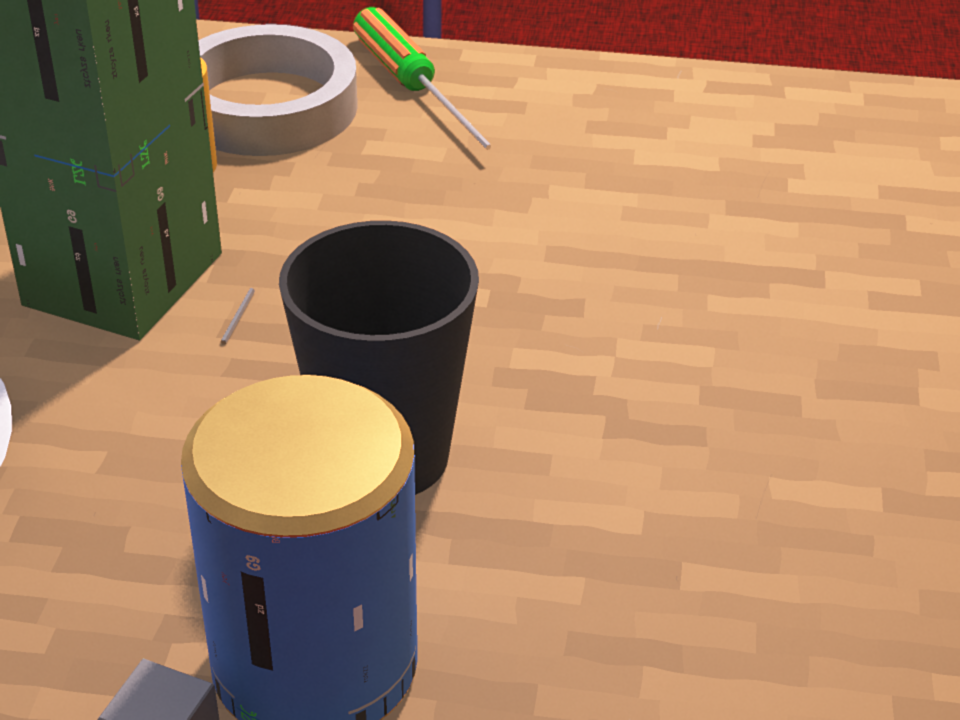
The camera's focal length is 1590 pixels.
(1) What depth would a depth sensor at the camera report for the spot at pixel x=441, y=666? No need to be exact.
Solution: approximately 23 inches
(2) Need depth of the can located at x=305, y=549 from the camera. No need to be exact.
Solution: approximately 19 inches
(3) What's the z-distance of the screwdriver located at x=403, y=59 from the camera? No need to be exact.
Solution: approximately 35 inches
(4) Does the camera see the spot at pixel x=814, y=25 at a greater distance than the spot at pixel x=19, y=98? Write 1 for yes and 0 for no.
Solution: 1
